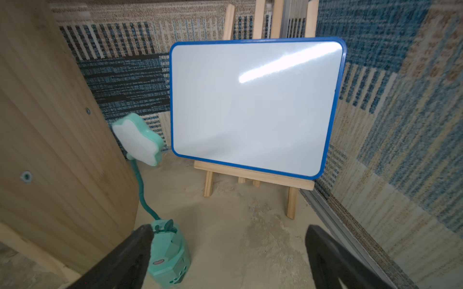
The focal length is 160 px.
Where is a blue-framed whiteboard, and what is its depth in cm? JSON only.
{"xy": [254, 92], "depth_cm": 28.3}
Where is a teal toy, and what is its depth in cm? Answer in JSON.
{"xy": [142, 142], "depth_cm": 13.3}
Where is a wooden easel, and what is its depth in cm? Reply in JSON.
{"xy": [296, 184], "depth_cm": 29.0}
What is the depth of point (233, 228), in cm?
31.4
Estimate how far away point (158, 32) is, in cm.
38.8
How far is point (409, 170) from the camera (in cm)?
22.8
